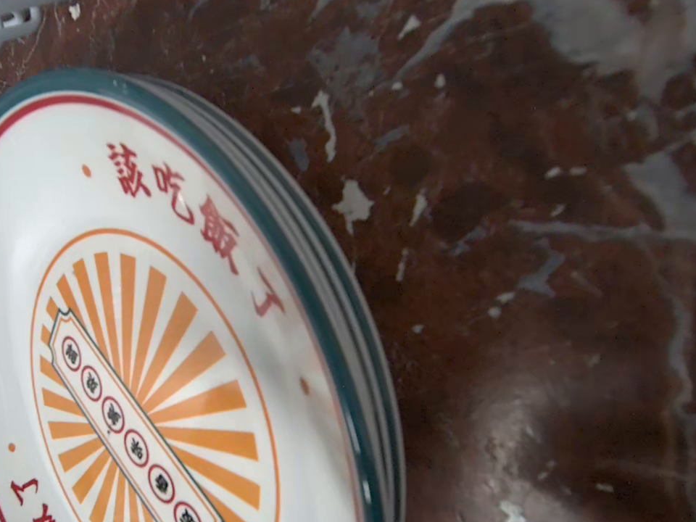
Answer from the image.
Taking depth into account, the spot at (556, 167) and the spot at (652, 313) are 3.2 cm apart.
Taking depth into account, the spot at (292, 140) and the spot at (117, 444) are 11.9 cm apart.
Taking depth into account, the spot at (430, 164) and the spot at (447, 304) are 3.1 cm apart.
